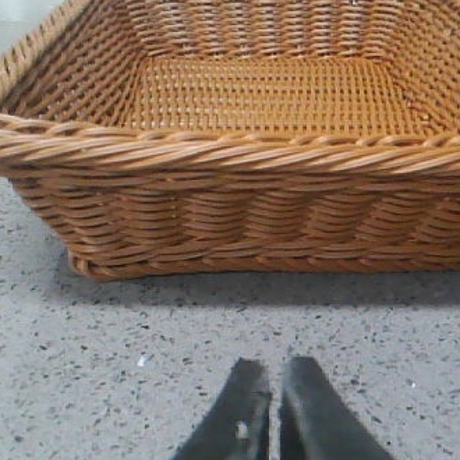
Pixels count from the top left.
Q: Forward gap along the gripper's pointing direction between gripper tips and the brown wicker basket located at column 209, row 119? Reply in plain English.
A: The brown wicker basket is 11.5in ahead.
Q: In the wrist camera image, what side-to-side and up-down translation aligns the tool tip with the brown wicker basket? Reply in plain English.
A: Shift 1.3in to the left and 0.1in up.
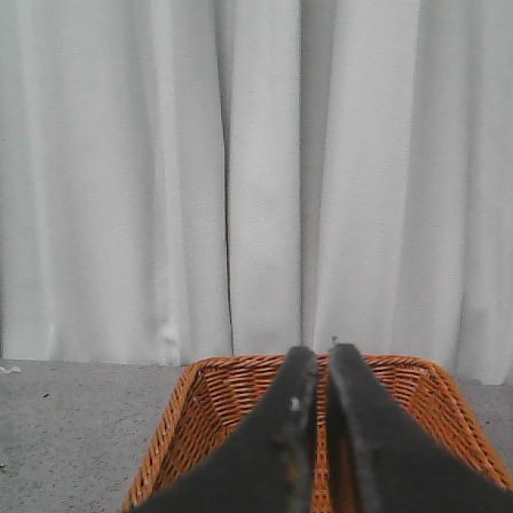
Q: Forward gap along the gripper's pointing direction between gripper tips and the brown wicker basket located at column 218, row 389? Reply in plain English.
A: The brown wicker basket is 13.9in ahead.
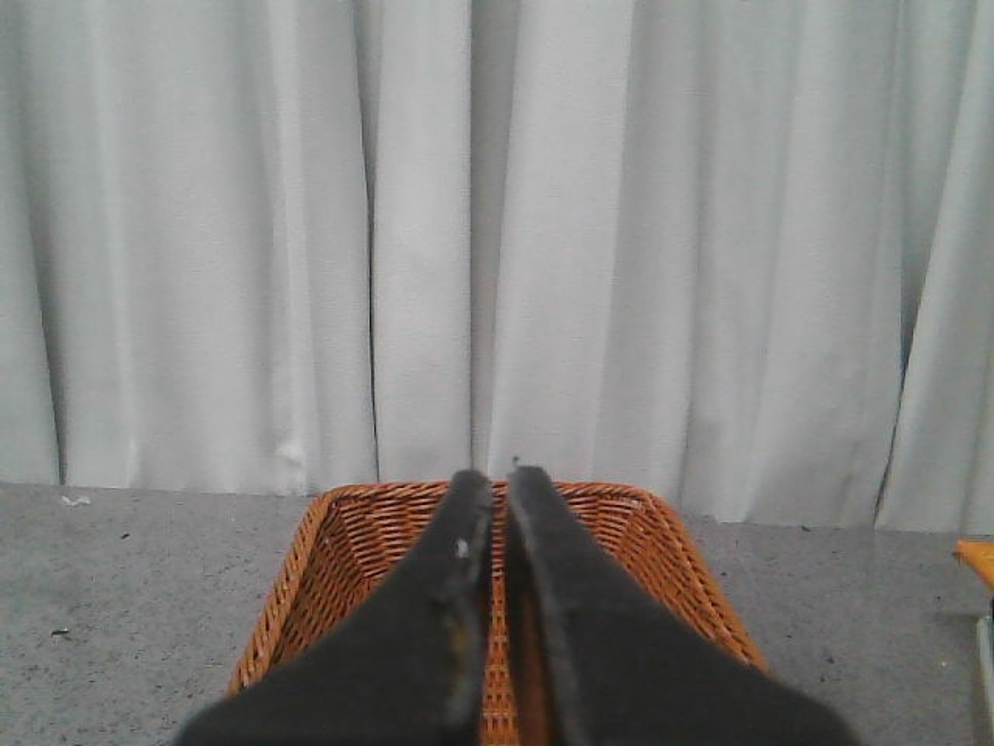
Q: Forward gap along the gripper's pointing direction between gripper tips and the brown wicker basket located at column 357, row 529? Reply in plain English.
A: The brown wicker basket is 13.9in ahead.
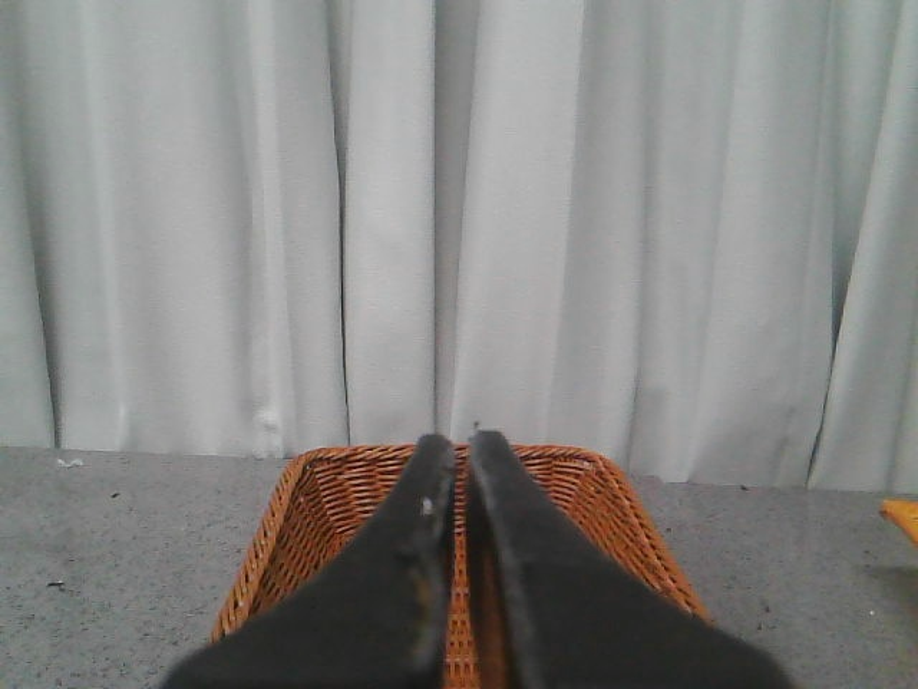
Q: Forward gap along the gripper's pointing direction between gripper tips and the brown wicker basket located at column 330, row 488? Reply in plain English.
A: The brown wicker basket is 13.9in ahead.
